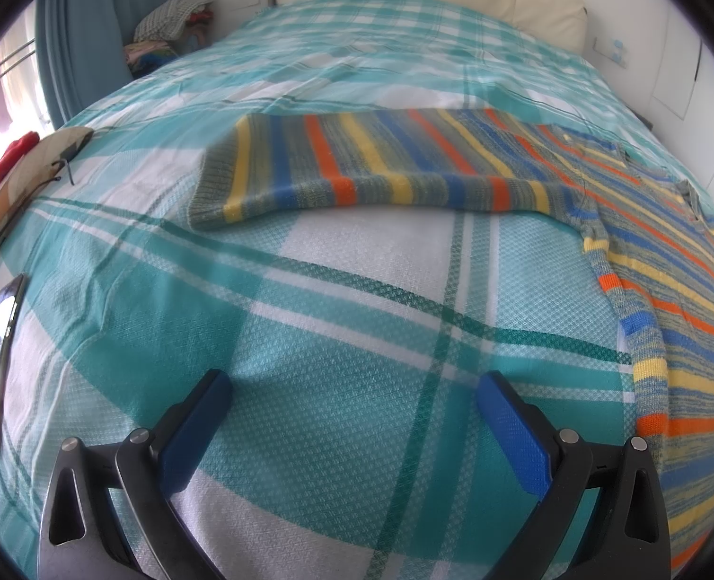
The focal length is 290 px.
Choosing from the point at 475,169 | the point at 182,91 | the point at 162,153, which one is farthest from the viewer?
the point at 182,91

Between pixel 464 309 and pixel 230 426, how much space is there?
9.5 cm

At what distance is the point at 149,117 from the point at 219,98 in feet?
0.40

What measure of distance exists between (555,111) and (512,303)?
326mm

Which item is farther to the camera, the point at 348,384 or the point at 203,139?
the point at 203,139

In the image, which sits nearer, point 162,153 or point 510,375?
point 510,375

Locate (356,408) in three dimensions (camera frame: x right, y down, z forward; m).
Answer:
(0.000, 0.037, 0.086)

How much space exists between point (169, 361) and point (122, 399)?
0.03m

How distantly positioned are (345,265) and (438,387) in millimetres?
60

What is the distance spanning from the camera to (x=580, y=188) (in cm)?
14.9

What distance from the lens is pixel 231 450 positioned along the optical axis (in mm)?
76

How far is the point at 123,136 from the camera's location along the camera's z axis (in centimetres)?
23.5

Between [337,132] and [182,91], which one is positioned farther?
[182,91]

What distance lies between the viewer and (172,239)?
0.412 feet

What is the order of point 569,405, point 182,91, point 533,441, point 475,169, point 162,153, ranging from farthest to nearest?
point 182,91 > point 162,153 > point 475,169 > point 569,405 > point 533,441

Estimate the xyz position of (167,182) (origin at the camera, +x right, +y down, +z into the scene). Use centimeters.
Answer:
(-12.6, -7.2, 15.5)

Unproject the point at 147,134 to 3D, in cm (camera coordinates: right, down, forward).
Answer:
(-22.3, -16.7, 21.8)

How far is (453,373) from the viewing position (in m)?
0.09

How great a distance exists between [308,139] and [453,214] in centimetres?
10.3

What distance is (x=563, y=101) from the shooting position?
29.1 centimetres

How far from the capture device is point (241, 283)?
0.370 ft

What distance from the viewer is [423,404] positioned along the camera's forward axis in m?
0.09

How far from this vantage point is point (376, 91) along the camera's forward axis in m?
0.23
